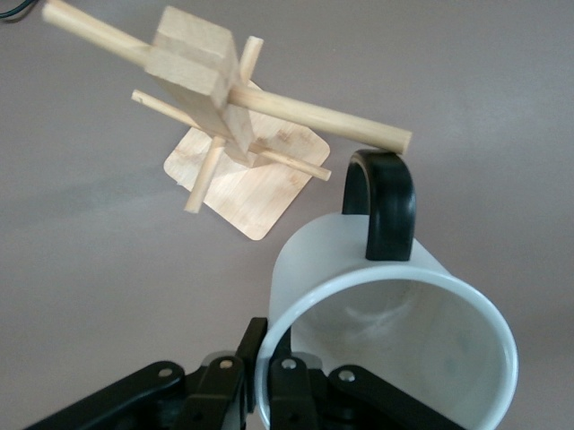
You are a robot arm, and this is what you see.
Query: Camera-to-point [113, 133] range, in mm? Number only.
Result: 452
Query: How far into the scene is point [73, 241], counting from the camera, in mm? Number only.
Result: 460
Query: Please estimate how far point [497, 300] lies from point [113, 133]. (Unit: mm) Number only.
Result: 579
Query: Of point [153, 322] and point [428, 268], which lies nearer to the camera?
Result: point [428, 268]
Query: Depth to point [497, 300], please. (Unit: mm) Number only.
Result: 498
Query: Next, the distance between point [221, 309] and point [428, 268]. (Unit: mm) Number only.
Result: 399
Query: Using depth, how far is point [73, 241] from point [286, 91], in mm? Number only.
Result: 347
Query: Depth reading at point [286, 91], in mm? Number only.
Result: 457
